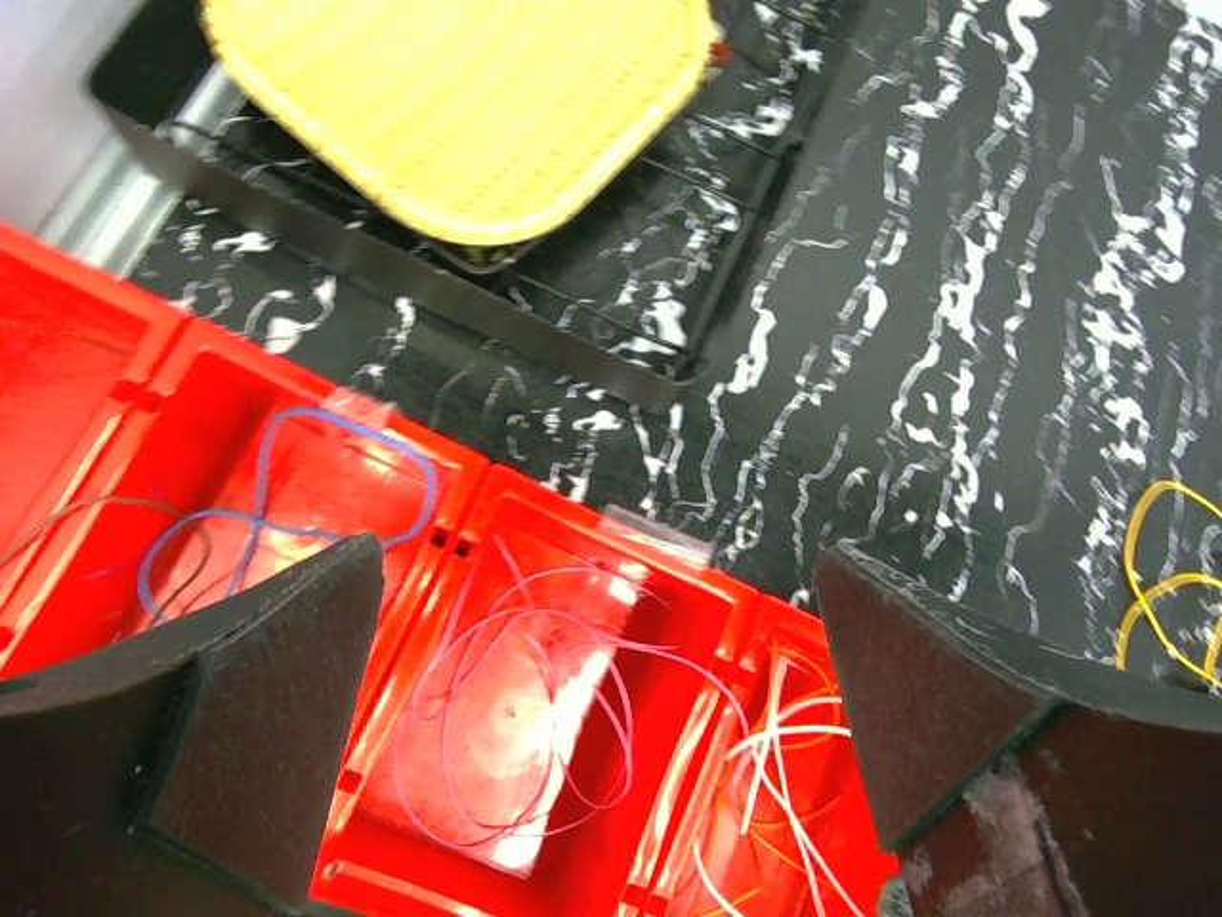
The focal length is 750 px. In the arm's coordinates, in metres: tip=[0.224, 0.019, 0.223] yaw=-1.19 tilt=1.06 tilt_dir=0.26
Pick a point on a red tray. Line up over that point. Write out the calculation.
Red tray: at (117, 308)
Going straight down, the gripper lands at: (506, 584)
Error right in the image ≈ -0.150 m
Error up in the image ≈ 0.093 m
Image right, in the arm's axes = (cos(yaw), sin(yaw)) = (cos(-1.19), sin(-1.19)) = (0.372, -0.928)
Image up, in the arm's axes = (-sin(yaw), cos(yaw)) = (0.928, 0.372)
Move = error right × image right + error up × image up = -0.150 × (0.372, -0.928) + 0.093 × (0.928, 0.372) = (0.031, 0.174) m
New position = tip + move = (0.224, 0.019) + (0.031, 0.174) = (0.255, 0.193) m
Distance to move = √(0.031² + 0.174²) = 0.177 m
Lined up before the move (within 0.02 m)? 0.177 ≥ 0.02, so no
